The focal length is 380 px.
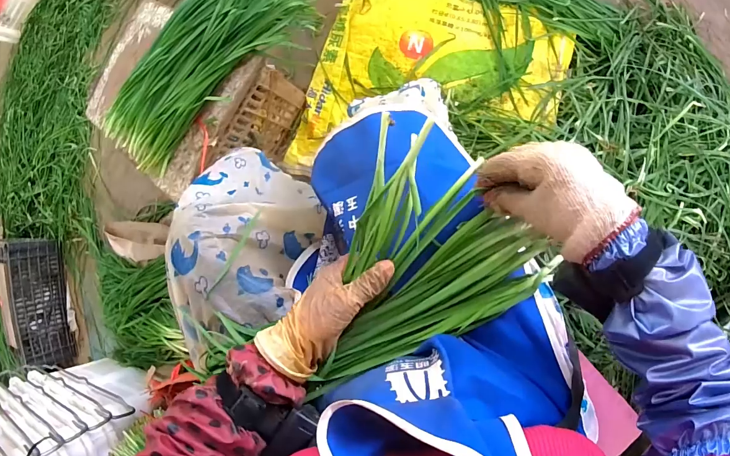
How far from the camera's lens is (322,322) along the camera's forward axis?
321mm

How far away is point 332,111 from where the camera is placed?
823 millimetres

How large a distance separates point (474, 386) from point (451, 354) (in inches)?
1.33

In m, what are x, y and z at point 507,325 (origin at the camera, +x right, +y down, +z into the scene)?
(0.142, 0.099, 0.356)

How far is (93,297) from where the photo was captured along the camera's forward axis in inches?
40.55

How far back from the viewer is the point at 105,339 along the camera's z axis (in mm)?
1035

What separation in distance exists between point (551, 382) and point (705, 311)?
16.3 centimetres

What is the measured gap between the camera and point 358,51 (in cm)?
81.6

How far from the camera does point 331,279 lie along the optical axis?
1.159 ft

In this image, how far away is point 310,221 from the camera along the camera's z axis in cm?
53.4

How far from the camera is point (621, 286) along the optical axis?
0.812ft

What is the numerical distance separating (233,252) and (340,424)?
0.274 meters

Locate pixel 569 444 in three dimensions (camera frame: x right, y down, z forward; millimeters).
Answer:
(144, 157, 212)

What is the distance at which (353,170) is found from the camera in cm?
41.1

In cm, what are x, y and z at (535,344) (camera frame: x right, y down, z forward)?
(17.3, 12.1, 35.0)

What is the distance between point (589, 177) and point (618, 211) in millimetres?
37

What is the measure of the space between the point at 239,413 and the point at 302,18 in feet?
2.129
